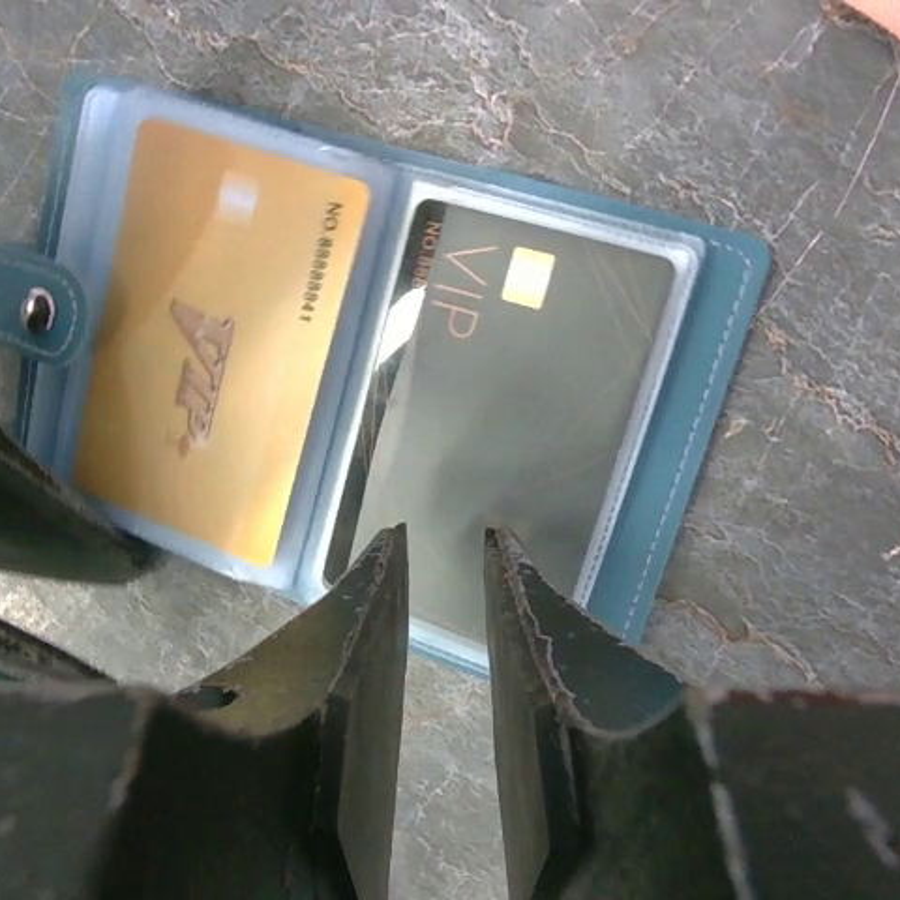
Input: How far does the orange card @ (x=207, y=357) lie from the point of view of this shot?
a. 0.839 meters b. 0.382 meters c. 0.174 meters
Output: c
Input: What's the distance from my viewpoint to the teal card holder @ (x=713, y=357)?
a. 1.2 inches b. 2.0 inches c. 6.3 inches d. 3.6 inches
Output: c
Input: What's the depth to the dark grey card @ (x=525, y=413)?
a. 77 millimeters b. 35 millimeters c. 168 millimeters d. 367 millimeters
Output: c
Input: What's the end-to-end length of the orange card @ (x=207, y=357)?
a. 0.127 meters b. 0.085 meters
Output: b
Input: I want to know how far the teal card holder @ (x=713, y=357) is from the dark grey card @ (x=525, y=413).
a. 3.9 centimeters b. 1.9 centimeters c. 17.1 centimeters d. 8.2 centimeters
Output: a
